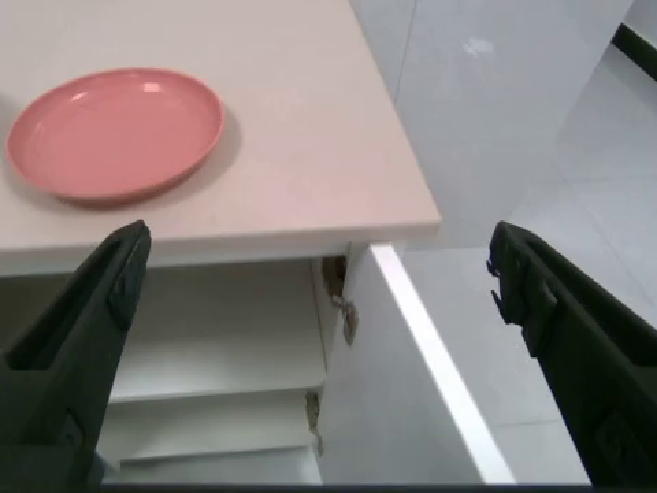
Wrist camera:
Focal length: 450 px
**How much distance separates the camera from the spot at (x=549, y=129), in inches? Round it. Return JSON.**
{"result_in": 41}

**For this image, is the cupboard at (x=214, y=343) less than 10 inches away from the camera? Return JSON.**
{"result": false}

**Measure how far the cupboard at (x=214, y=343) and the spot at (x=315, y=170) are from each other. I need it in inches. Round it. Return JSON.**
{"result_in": 15}

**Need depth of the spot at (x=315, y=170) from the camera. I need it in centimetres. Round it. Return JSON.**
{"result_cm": 34}

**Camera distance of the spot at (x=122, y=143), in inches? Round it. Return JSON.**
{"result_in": 14}

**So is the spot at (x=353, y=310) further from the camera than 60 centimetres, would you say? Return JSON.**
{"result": false}

